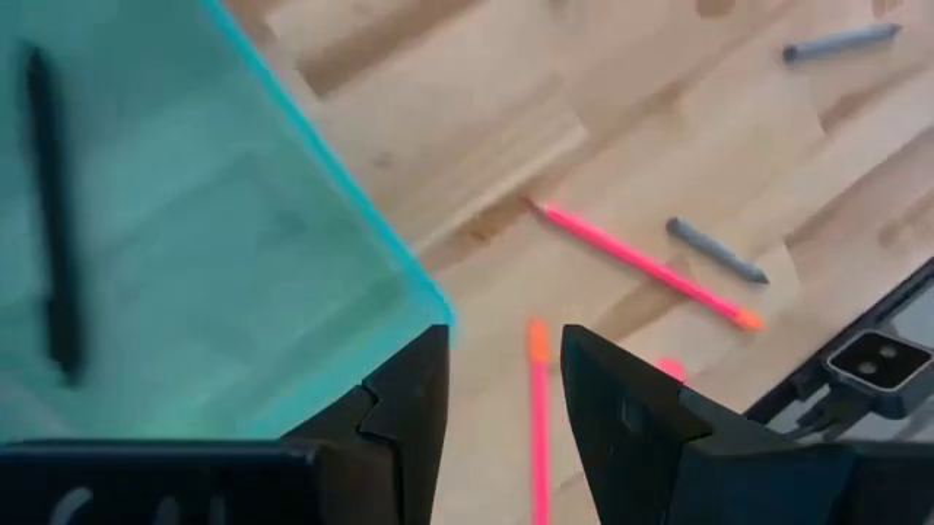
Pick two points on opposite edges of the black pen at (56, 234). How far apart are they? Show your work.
Actual size ≈ 14.6 cm
Edges: (41, 49), (70, 386)
Size in pixels = √((70 - 41)² + (386 - 49)²) = 338 px
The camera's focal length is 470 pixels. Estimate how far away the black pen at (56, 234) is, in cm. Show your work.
Distance from the camera = focal length · actual size / size in pixels = 470 · 14.6 / 338 = 20.3 cm
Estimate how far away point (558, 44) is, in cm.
25.1
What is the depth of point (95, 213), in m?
0.208
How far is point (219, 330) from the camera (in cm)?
23.1
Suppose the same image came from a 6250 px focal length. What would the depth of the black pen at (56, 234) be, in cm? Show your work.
Distance from the camera = focal length · actual size / size in pixels = 6250 · 14.6 / 338 = 270.0 cm
